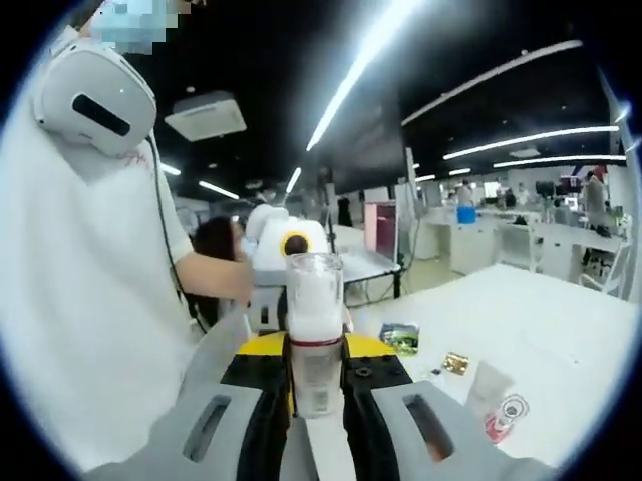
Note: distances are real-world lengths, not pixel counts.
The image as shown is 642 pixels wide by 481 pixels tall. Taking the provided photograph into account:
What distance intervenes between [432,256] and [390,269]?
10.078 ft

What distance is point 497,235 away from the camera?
71.32 inches

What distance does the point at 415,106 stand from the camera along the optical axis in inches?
104.43

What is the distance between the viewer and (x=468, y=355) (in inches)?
14.47

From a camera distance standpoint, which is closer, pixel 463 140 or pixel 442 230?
pixel 442 230

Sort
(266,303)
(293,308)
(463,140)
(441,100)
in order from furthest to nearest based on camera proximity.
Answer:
(463,140) > (441,100) > (266,303) > (293,308)

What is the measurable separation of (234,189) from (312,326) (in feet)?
16.755

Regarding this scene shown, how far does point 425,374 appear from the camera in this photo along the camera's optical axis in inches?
14.15

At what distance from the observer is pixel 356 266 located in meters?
0.852

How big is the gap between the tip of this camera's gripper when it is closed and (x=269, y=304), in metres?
0.078

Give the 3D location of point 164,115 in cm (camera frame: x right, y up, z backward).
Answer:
(-195.6, 161.3, -181.4)

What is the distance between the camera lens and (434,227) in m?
3.172

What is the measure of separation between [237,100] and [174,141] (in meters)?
1.804

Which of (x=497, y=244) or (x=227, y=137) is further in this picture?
(x=227, y=137)

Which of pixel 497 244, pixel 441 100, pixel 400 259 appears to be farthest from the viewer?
pixel 441 100

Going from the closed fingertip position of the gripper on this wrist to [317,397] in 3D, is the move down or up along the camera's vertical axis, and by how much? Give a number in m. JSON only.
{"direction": "down", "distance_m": 0.033}

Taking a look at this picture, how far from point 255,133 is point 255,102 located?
0.898 meters

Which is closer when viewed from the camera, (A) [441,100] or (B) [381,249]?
(B) [381,249]

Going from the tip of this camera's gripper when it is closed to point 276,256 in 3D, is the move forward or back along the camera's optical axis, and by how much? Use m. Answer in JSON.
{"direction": "forward", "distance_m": 0.064}

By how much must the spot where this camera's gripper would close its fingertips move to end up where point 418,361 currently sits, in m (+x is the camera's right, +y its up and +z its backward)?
(0.232, -0.232, -0.282)

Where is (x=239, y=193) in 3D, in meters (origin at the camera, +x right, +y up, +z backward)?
(-1.839, 1.132, -4.682)

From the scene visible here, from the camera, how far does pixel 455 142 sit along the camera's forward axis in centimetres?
369.3

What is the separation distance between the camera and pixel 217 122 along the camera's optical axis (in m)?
2.332

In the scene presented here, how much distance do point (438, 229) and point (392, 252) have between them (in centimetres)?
296.6

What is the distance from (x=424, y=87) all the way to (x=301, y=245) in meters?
3.289

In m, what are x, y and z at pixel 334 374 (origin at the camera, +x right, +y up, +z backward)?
(0.009, -0.072, -0.100)

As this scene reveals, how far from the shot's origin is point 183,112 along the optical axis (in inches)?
72.87
